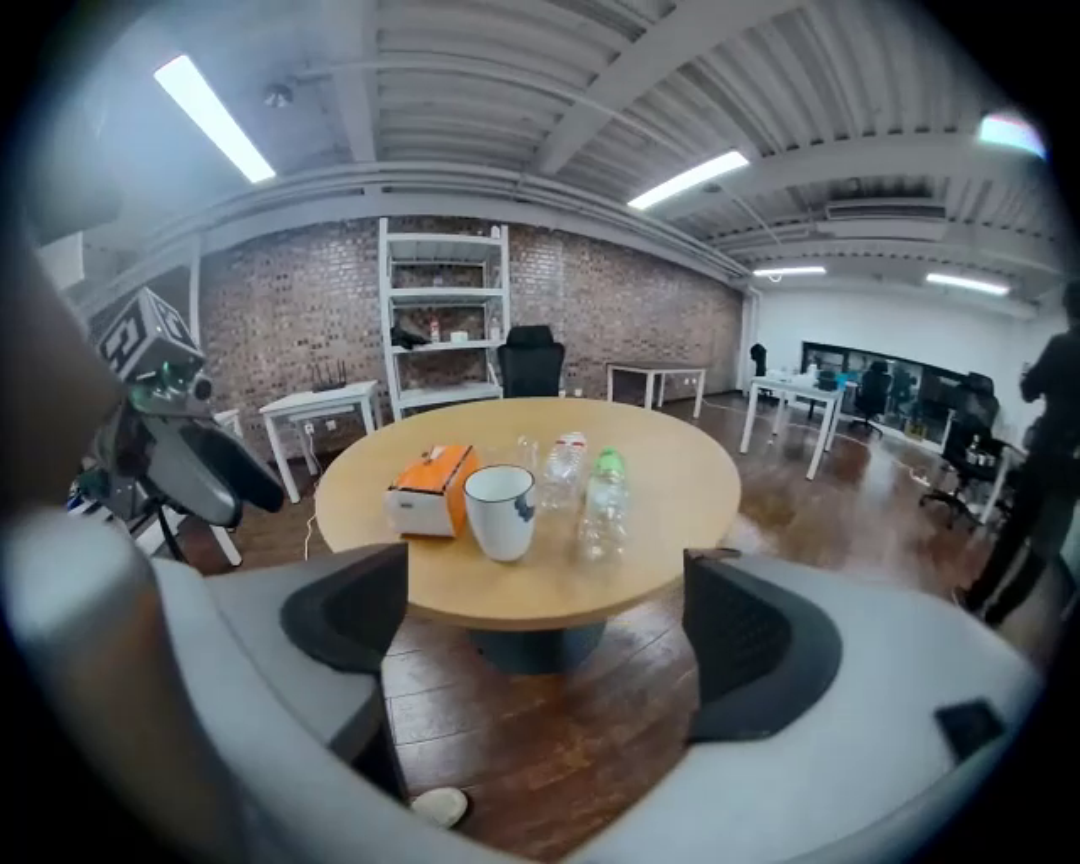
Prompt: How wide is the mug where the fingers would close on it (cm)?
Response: 7.0 centimeters

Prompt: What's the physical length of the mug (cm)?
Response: 11.2 centimeters

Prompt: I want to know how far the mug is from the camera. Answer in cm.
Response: 23.9 centimeters

